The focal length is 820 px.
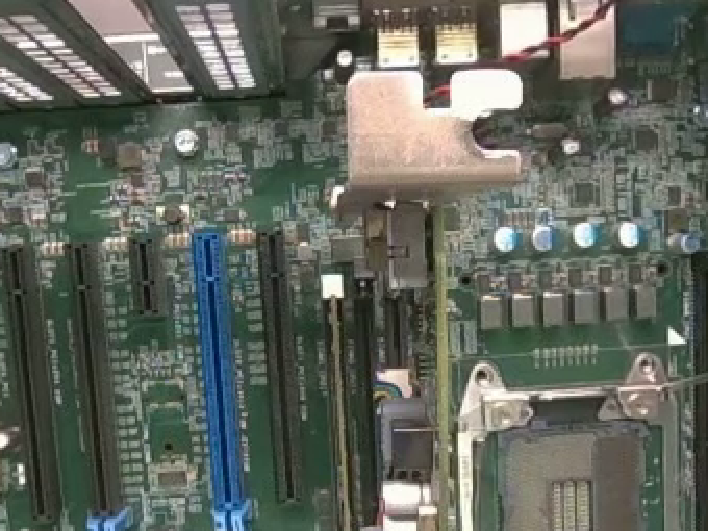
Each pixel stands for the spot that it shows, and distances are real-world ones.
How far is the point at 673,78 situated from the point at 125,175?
18.3cm

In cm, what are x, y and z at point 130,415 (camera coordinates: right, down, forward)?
(-7.4, 5.0, 26.9)

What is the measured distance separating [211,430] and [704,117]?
0.193m

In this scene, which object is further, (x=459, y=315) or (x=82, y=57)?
(x=459, y=315)

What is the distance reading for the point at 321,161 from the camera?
0.896 feet

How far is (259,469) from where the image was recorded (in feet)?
0.885

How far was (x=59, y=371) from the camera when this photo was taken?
268 mm

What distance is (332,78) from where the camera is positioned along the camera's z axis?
273mm

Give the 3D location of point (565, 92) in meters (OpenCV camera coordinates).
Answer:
(0.069, -0.056, 0.276)

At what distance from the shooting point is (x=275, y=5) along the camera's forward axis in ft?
0.692

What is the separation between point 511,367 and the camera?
0.901 ft

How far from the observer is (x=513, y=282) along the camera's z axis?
27.4cm

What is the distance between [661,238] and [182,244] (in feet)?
0.522

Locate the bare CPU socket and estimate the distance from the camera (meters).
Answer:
(561, 496), 0.274 meters

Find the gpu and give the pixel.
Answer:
(390, 413)

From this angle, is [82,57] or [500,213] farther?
[500,213]

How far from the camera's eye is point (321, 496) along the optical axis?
0.271 meters
